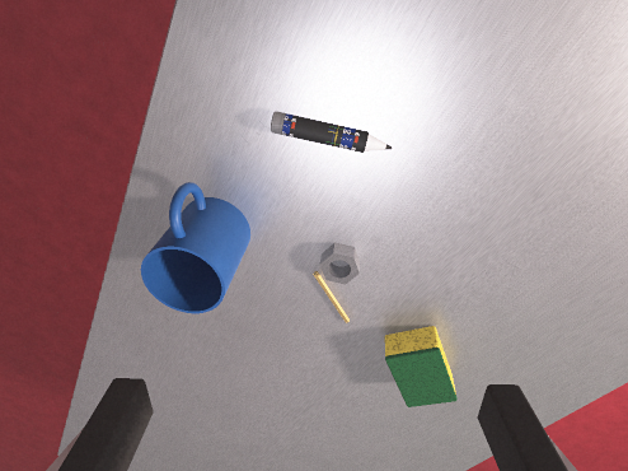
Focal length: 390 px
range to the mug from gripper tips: 28.5 cm.
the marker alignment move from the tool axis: Right: 0.7 cm, up: 0.4 cm.
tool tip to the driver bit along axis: 31.5 cm.
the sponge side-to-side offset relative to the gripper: Right: 12.4 cm.
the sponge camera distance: 46.1 cm.
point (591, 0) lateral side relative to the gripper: Right.
